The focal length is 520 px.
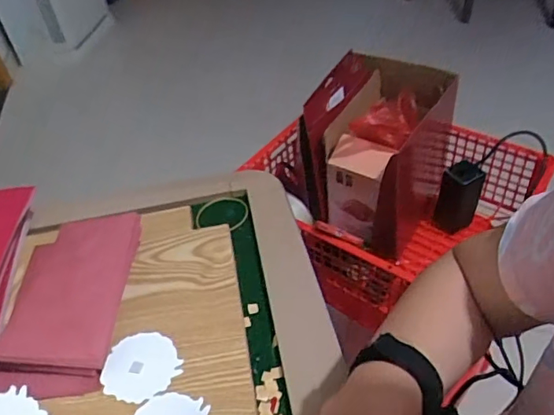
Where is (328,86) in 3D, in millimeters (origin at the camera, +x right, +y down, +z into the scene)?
(80, -188, 809)

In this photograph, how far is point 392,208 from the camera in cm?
82.9

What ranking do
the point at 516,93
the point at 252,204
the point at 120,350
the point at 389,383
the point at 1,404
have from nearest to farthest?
the point at 389,383 < the point at 1,404 < the point at 120,350 < the point at 252,204 < the point at 516,93

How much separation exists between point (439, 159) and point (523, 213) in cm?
58.5

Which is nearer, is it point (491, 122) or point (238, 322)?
point (238, 322)

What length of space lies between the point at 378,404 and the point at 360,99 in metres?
0.594

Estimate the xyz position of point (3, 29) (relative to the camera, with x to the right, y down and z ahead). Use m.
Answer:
(-1.077, -0.702, 2.052)

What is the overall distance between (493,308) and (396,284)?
0.349 metres

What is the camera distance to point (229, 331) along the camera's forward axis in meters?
0.487

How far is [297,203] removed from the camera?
0.862 meters

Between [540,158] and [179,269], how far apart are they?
1.855 feet

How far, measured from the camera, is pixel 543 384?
14.17 inches

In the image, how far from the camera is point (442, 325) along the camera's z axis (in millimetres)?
391

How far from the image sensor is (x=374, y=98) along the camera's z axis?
34.06 inches

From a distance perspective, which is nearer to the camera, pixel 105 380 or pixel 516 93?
pixel 105 380

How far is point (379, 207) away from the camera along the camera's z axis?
0.813 metres

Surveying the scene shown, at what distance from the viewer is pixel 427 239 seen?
862mm

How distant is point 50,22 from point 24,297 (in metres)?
1.895

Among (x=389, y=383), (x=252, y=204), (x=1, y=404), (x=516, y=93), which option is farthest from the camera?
(x=516, y=93)

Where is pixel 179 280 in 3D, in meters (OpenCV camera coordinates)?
(-0.100, 0.075, 0.535)

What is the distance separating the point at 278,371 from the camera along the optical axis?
46.7cm

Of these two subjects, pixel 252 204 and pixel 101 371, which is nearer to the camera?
pixel 101 371

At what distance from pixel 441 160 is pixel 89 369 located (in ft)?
2.260
